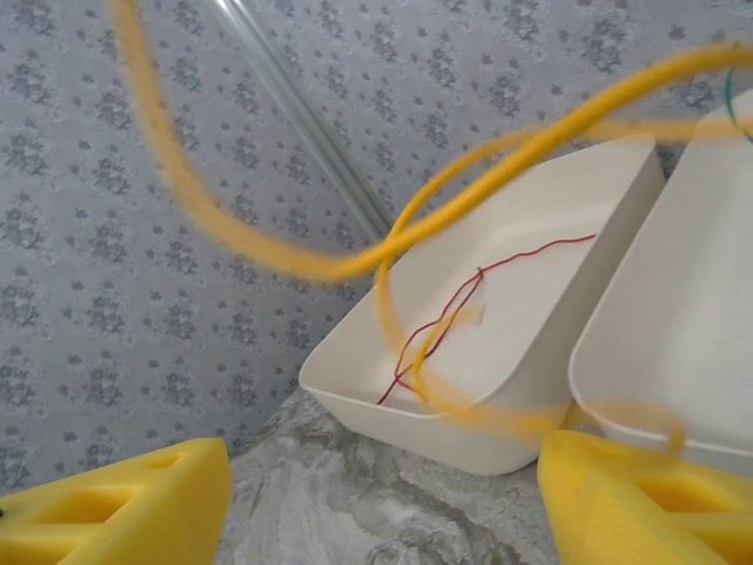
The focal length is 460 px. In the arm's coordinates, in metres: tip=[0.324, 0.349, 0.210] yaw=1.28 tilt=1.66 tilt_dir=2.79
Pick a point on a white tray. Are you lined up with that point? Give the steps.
White tray: at (526, 311)
Going straight down, the gripper lands: below the picture
Error right in the picture ~ 0.060 m
Error up in the picture ~ 0.335 m
Picture right, in the arm's axes = (cos(yaw), sin(yaw)) = (cos(1.28), sin(1.28)) = (0.287, 0.958)
Picture up, in the arm's axes = (-sin(yaw), cos(yaw)) = (-0.958, 0.287)
Move = error right * picture right + error up * picture up = 0.060 * (0.287, 0.958) + 0.335 * (-0.958, 0.287) = (-0.304, 0.154) m
New position = tip + move = (0.324, 0.349) + (-0.304, 0.154) = (0.020, 0.503) m
Distance to move = sqrt((-0.304)**2 + 0.154**2) = 0.341 m
Lined up (within 0.02 m)? 0.341 >= 0.02, so no
